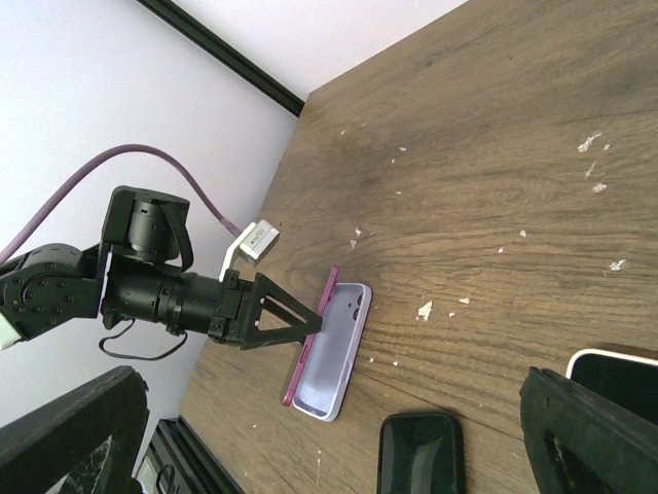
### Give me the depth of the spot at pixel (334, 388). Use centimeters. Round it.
43 cm

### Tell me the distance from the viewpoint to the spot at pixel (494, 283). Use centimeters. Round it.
34 cm

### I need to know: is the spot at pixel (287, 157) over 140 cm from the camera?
no

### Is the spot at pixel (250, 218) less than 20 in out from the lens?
no

